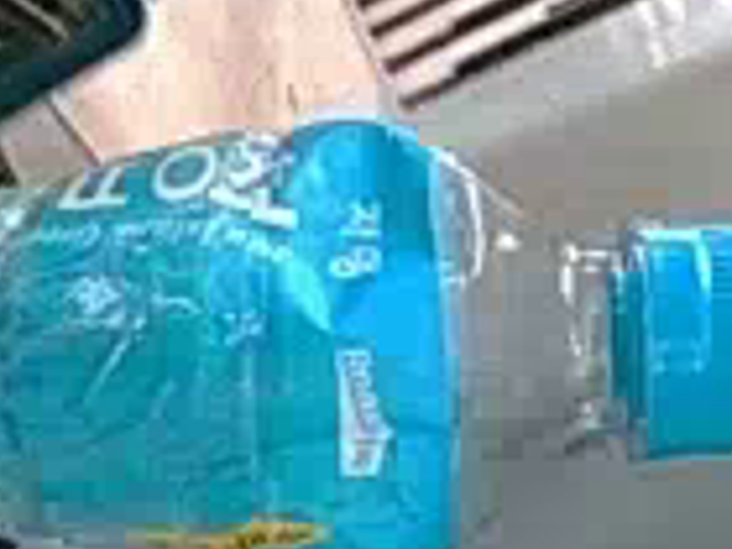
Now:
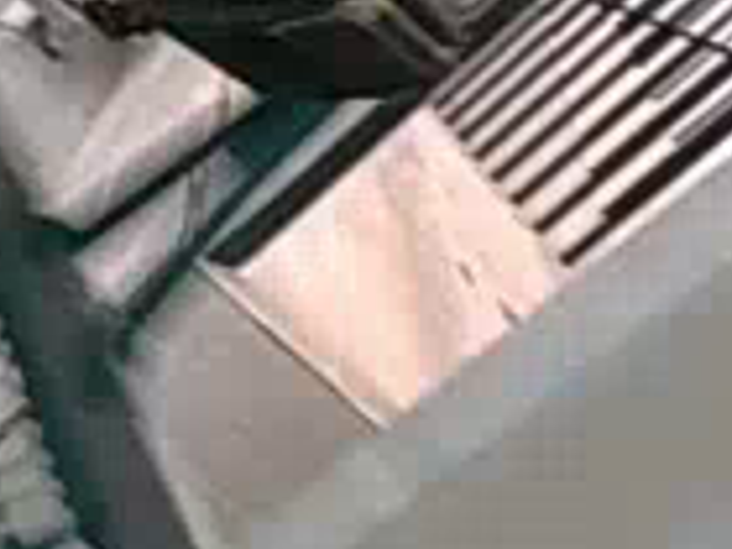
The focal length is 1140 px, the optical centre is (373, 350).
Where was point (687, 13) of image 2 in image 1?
out of view
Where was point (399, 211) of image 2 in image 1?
[242, 23]
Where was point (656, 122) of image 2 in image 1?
out of view
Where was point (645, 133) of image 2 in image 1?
out of view
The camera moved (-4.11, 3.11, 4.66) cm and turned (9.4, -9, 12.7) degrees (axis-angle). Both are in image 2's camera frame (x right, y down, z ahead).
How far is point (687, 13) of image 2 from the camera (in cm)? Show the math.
Same point in image 1: out of view, so can't triangulate
Depth by eye ≈ 433.6 cm
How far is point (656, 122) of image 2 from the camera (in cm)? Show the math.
Same point in image 1: out of view, so can't triangulate
Depth by eye ≈ 417.4 cm
